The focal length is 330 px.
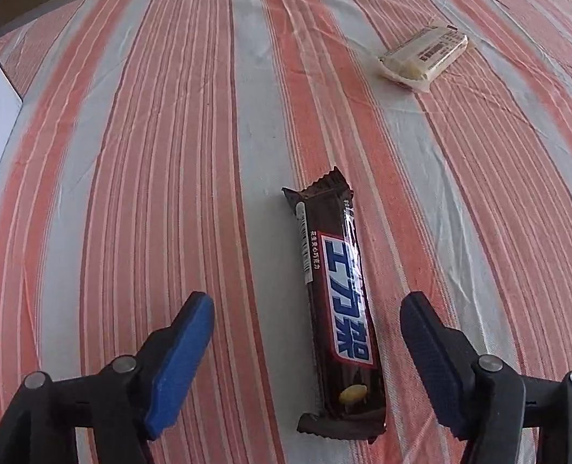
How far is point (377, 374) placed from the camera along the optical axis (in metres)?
0.10

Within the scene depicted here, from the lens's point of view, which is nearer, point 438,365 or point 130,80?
point 438,365

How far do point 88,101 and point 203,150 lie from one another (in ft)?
0.36

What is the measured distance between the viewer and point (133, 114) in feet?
0.60

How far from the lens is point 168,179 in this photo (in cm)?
16.0

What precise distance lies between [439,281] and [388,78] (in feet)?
0.42

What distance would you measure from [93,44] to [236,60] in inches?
6.03

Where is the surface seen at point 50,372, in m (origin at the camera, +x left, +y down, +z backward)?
(0.112, 0.068, -0.119)

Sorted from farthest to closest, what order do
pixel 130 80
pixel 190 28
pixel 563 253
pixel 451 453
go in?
1. pixel 190 28
2. pixel 130 80
3. pixel 563 253
4. pixel 451 453

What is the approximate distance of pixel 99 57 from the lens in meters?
0.22

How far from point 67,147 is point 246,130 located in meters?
0.12

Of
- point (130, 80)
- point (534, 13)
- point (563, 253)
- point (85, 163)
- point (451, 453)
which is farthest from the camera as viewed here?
point (534, 13)

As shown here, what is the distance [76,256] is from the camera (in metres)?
0.14

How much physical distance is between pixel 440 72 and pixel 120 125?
8.23 inches

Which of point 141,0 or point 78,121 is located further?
point 141,0

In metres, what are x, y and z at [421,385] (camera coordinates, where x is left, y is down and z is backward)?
(-0.053, 0.062, -0.115)

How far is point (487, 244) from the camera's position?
139 mm

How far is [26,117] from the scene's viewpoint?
0.19 m

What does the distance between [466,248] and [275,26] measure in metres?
0.20

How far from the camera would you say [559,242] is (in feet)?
0.45

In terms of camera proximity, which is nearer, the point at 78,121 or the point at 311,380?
the point at 311,380

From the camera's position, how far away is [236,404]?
0.12m

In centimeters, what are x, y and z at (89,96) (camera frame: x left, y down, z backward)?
(14.3, -9.4, -19.4)
